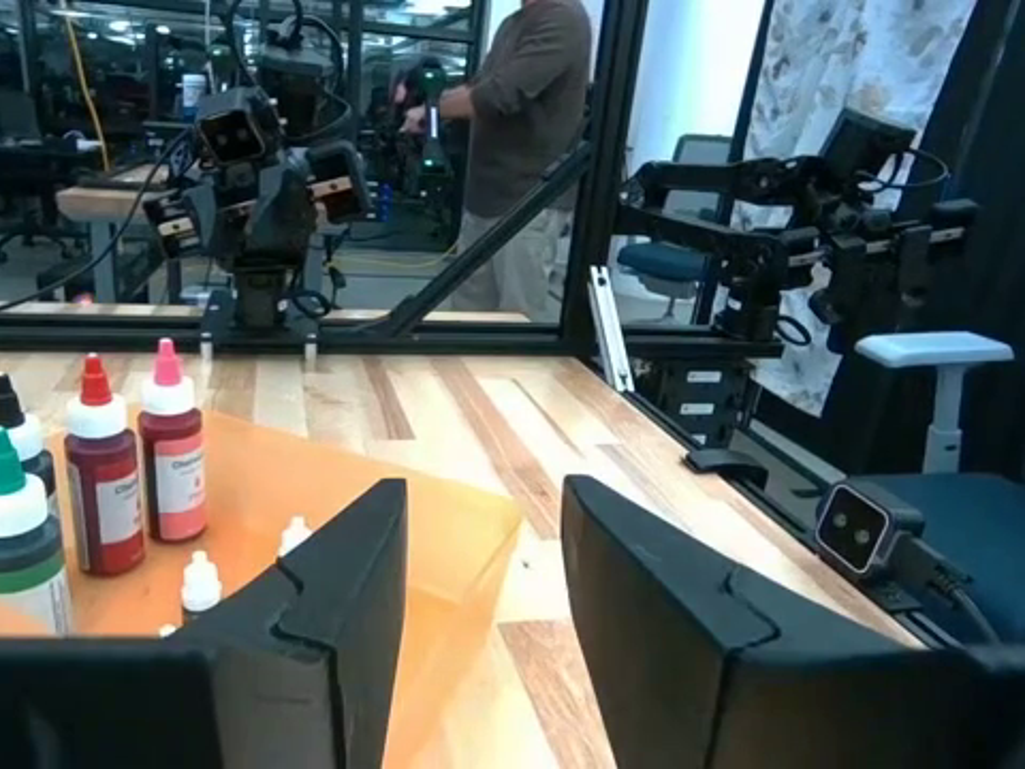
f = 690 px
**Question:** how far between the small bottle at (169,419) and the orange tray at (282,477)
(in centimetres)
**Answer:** Approx. 7.4 centimetres

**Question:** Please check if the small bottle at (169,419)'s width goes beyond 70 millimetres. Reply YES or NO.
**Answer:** NO

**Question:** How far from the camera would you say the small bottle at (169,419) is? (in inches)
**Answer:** Approx. 15.2 inches

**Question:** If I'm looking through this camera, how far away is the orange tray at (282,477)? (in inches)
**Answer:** Approx. 16.4 inches

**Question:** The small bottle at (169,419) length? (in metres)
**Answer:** Approx. 0.121 metres

